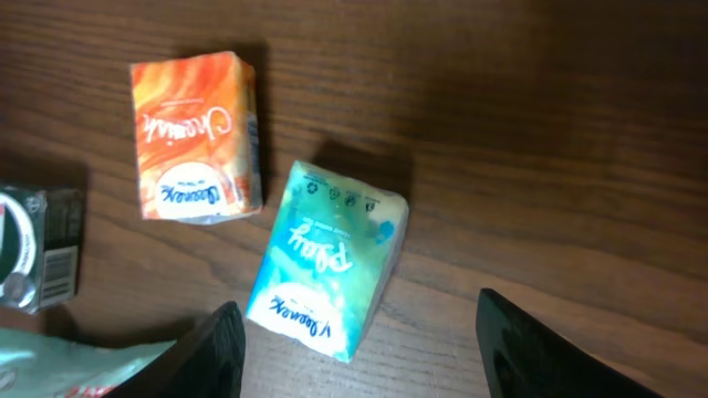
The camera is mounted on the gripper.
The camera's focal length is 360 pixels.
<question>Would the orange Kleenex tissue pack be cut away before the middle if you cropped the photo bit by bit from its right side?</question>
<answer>no</answer>
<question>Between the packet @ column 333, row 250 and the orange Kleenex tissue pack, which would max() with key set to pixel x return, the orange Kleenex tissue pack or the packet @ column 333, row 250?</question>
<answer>the packet</answer>
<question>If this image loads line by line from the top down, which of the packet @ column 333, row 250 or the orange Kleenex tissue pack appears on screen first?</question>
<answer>the orange Kleenex tissue pack</answer>
